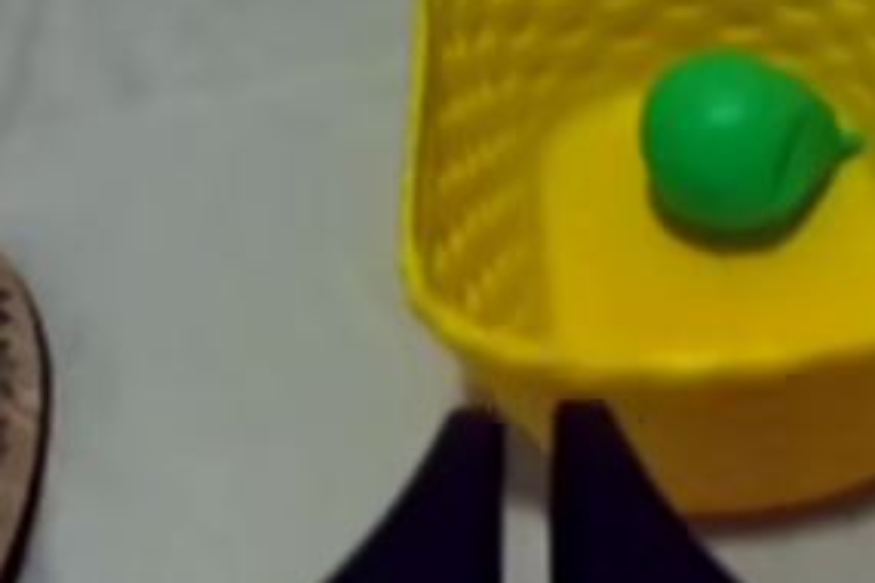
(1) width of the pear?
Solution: Approx. 7.1cm.
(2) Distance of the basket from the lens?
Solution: Approx. 44.0cm.
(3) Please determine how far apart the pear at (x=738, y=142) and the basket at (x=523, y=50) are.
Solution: Approx. 9.0cm.
